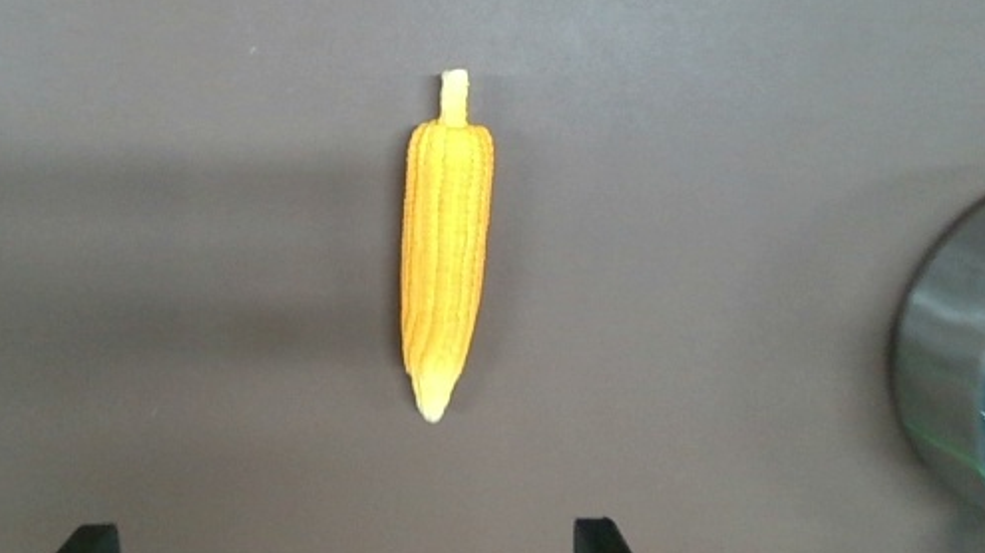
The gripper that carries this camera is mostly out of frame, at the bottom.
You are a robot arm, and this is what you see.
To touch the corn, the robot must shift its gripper 1.5 inches to the right, 1.5 inches up and 10.2 inches forward.
